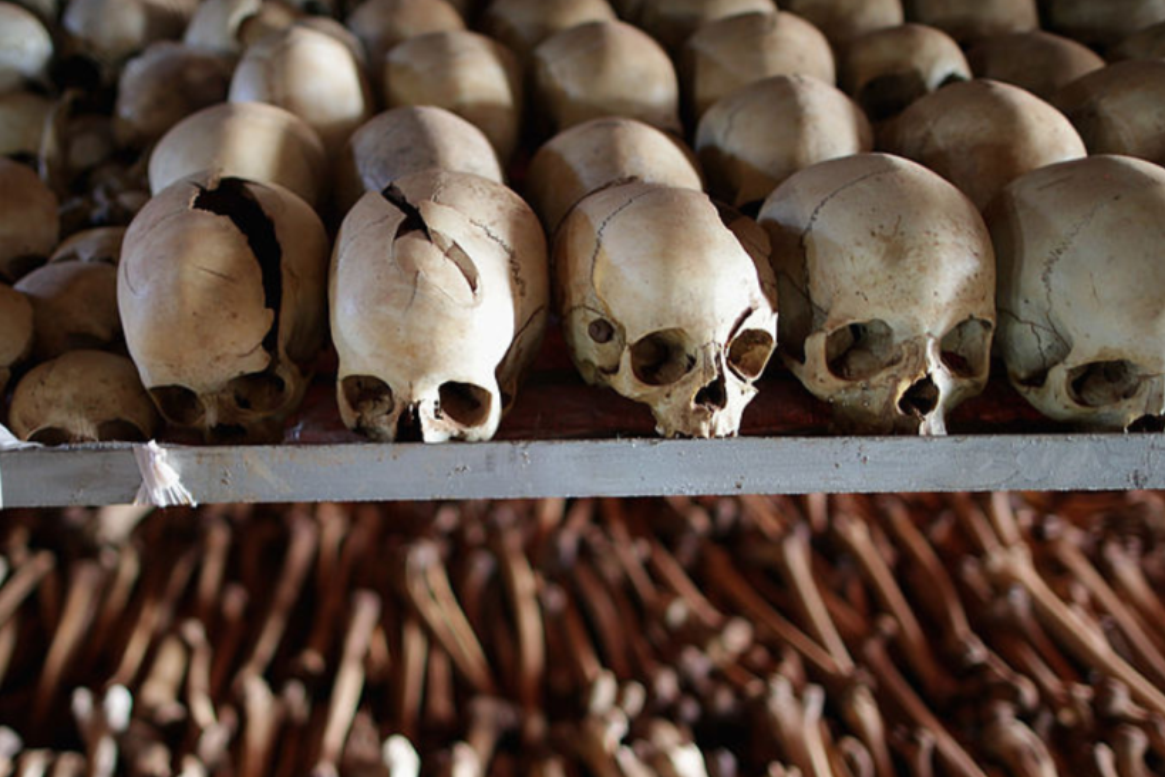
The width across the skull with hole seen at (881, 291) works out to 12 cm.
